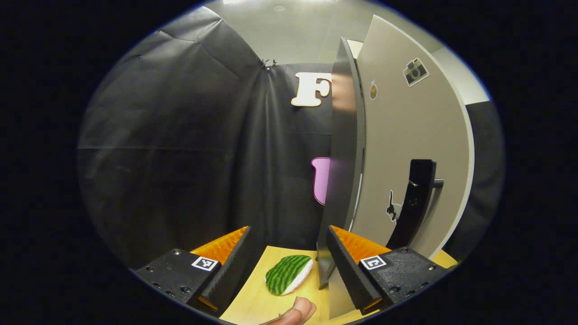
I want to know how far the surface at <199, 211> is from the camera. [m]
0.363 metres
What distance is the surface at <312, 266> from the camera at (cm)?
49.8 centimetres
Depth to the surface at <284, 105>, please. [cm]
78.8 centimetres
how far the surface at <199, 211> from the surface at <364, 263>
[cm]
45.5 centimetres
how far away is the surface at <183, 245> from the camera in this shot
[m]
0.263 metres
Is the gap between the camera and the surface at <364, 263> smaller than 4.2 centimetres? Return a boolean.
false
